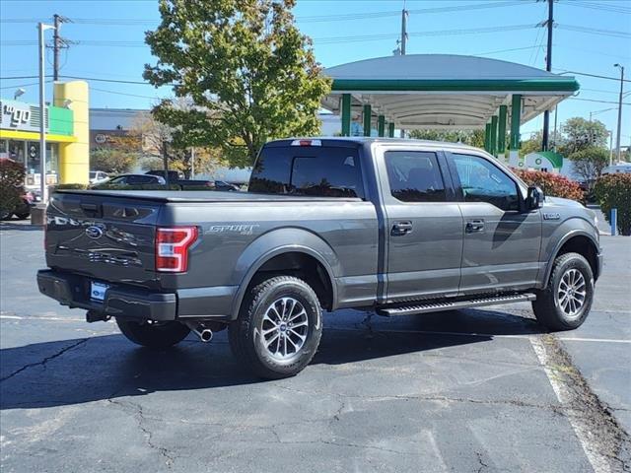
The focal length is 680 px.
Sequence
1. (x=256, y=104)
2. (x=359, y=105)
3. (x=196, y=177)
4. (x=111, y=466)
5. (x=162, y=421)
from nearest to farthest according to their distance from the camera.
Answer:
(x=111, y=466) → (x=162, y=421) → (x=256, y=104) → (x=359, y=105) → (x=196, y=177)

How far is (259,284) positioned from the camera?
5.53 m

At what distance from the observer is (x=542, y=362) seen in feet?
20.7

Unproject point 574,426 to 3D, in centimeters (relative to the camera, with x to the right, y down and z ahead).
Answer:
(181, 133, 472)

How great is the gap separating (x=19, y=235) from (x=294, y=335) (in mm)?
14789

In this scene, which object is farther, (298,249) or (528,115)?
(528,115)

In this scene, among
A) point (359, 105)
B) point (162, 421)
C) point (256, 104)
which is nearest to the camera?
point (162, 421)

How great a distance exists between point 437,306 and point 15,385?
3.76m

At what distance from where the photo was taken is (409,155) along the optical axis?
21.4 feet

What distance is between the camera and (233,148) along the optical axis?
67.4 feet

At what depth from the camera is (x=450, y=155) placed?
679 centimetres

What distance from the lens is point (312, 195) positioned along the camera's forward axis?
6629 millimetres

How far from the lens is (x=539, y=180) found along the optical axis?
738 inches

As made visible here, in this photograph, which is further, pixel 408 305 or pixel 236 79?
pixel 236 79

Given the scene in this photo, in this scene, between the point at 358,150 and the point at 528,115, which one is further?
the point at 528,115

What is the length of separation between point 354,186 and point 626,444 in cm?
310

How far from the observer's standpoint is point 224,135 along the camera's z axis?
66.1 ft

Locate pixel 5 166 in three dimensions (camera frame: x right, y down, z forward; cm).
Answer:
(-1020, -232, 2220)

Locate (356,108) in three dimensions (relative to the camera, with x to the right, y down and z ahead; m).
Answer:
(1.69, -5.27, 27.86)

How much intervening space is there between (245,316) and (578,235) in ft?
14.0

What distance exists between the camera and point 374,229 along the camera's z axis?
5992 mm

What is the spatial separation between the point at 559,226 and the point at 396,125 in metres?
29.2

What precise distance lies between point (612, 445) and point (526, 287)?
9.72 ft
